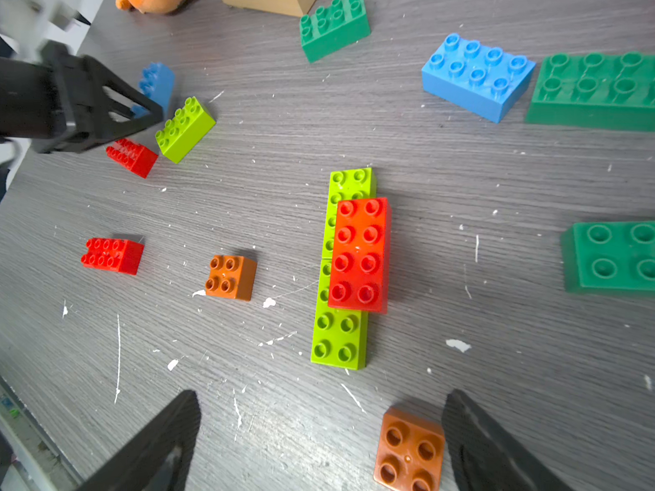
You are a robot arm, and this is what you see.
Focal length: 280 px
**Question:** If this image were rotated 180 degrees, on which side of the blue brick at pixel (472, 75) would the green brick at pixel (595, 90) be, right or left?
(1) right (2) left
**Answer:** 2

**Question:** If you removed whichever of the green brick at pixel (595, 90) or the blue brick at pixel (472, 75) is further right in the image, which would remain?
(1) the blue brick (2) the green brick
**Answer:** 1

